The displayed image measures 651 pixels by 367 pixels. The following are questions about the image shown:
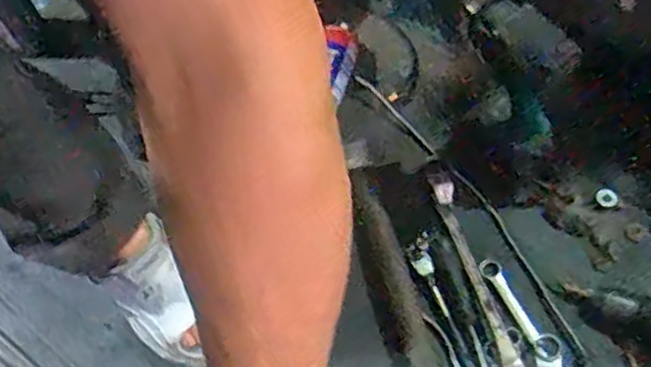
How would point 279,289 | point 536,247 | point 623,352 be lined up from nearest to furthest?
point 279,289 → point 623,352 → point 536,247

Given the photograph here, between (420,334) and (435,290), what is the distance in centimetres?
5.9

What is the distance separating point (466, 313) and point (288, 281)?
0.574 meters

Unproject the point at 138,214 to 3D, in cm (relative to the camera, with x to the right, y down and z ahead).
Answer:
(-22.1, 3.7, 82.9)

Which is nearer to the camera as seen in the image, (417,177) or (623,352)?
(623,352)

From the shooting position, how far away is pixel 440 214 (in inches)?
36.13

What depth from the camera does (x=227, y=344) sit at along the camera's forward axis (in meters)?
0.327

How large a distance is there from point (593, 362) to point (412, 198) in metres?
0.306

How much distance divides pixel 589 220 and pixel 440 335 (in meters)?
0.256

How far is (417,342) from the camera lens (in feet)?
2.782

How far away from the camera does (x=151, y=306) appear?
0.832m

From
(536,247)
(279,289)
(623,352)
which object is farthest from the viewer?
(536,247)

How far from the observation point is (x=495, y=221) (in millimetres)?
925

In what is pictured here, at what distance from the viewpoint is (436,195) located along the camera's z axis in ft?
3.041

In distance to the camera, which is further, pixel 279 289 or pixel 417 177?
pixel 417 177

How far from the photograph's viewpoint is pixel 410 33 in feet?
3.312

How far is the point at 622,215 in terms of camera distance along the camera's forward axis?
0.898 meters

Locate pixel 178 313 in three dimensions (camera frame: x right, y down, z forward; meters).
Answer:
(-0.173, 0.154, 0.823)

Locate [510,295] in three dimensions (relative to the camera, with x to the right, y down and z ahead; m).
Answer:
(0.233, 0.141, 0.862)

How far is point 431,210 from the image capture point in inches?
36.43

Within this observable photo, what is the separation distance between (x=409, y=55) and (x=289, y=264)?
77.0 cm

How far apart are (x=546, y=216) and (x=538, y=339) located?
0.175 meters
